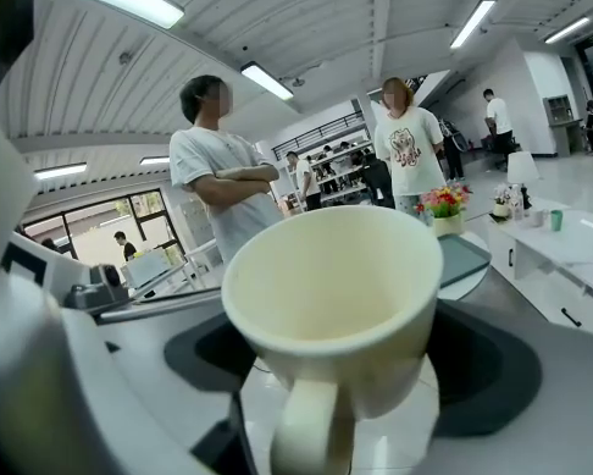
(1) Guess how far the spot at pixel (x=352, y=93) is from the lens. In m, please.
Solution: I'd estimate 3.21 m.
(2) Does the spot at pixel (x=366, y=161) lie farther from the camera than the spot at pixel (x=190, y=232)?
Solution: no
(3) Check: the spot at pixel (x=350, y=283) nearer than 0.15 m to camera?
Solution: yes
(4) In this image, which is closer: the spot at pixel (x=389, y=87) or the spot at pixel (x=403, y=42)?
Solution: The spot at pixel (x=389, y=87) is nearer.
